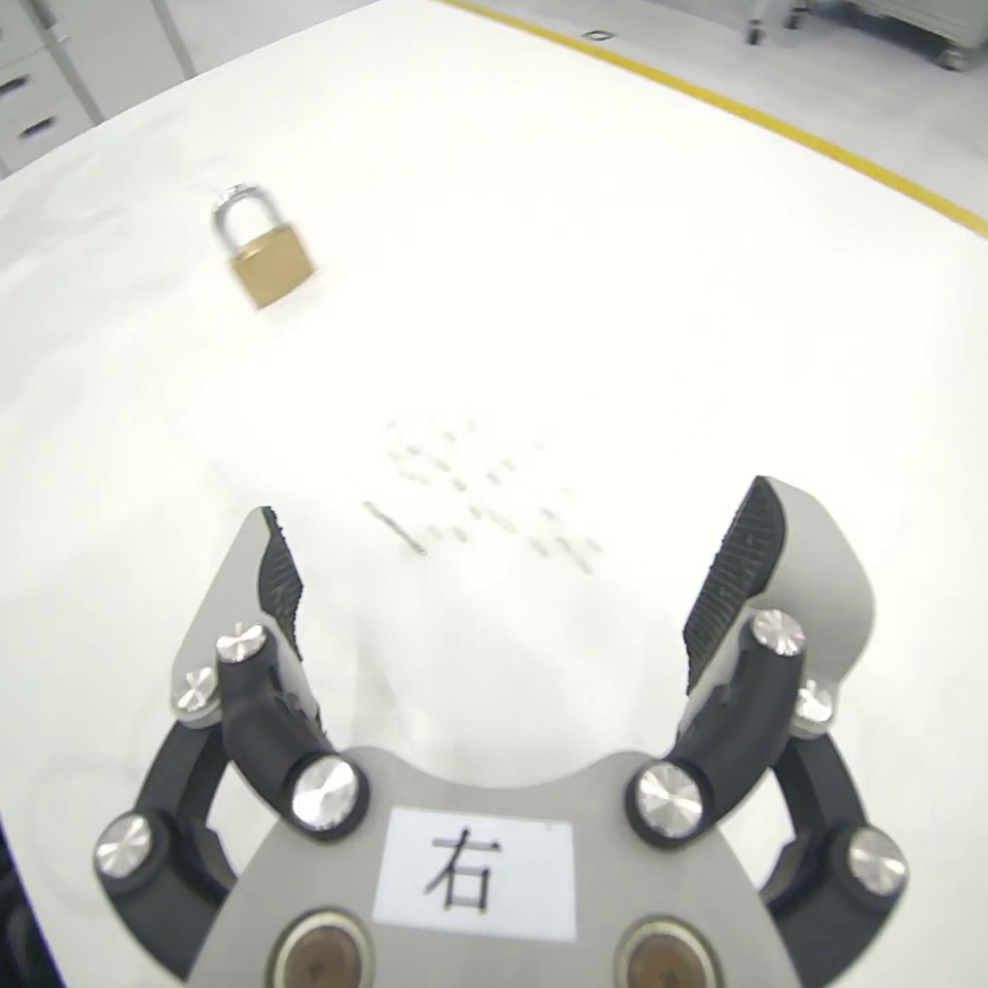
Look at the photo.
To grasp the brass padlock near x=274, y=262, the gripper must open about 38 millimetres.
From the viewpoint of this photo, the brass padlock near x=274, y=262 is 270 millimetres away.
